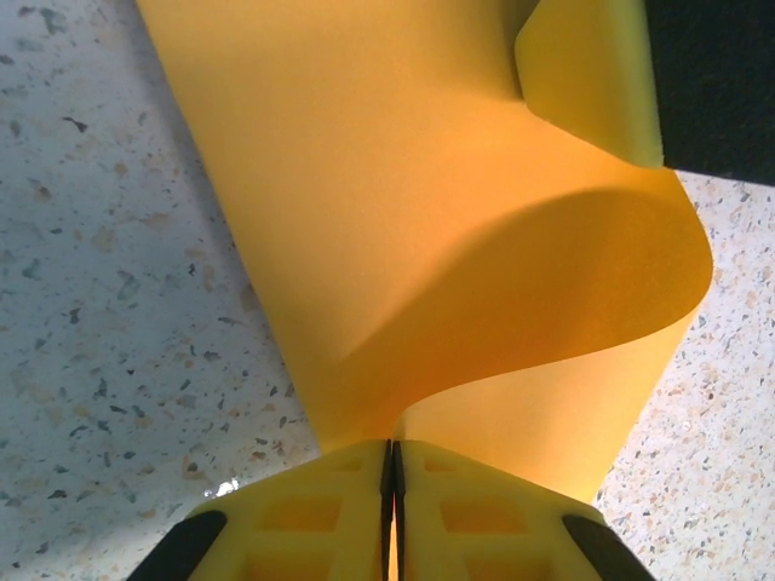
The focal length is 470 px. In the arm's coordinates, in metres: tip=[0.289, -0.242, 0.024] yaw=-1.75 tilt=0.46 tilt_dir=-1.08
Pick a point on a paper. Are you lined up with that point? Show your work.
Paper: pixel (400, 231)
Where the gripper would land: (372, 431)
Offset right in the picture ≈ 0.001 m
Offset up in the picture ≈ 0.045 m
Picture right, in the arm's axes = (cos(yaw), sin(yaw)) = (cos(-1.75), sin(-1.75)) = (-0.178, -0.984)
Picture up, in the arm's axes = (-sin(yaw), cos(yaw)) = (0.984, -0.178)
Move = offset right × picture right + offset up × picture up = 0.001 × (-0.178, -0.984) + 0.045 × (0.984, -0.178) = (0.044, -0.009) m
Target = tip + move = (0.289, -0.242) + (0.044, -0.009) = (0.333, -0.251) m
Length of the move = √(0.044² + (-0.009)²) = 0.045 m
Lined up (within 0.02 m)? 0.045 ≥ 0.02, so no
